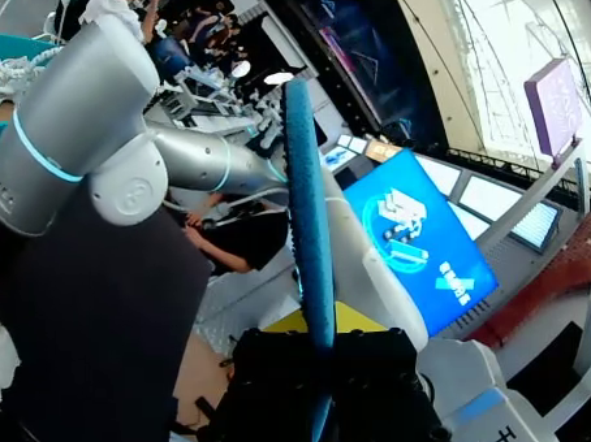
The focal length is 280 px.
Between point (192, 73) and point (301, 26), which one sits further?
point (301, 26)

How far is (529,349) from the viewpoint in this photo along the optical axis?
1344mm

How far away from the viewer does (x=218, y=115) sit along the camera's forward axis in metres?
3.875

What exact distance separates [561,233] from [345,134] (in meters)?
5.662

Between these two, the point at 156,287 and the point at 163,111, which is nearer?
the point at 156,287

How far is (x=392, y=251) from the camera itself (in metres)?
1.511

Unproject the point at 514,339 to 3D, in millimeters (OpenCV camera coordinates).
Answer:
(1683, 1011, 1517)

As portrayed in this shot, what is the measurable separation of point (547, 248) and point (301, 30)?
6.473 m

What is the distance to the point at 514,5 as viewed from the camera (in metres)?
2.221

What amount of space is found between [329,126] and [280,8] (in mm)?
3351

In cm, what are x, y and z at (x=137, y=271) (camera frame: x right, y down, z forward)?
(-44.2, 14.5, 66.8)

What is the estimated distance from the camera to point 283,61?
5.957 meters

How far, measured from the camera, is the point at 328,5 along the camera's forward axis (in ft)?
16.008

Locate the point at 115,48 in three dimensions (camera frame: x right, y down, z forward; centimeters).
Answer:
(-13.3, -11.5, 13.5)

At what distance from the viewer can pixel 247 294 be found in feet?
7.960

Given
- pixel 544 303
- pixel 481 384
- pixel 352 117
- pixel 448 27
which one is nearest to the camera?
pixel 481 384

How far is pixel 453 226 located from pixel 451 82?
15.635ft

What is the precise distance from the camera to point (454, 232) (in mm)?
1422

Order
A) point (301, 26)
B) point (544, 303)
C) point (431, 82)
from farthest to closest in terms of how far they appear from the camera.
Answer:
point (301, 26), point (431, 82), point (544, 303)

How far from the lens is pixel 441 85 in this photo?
4671 mm

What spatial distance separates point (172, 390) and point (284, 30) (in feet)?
23.347

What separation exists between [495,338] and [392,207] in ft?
5.050
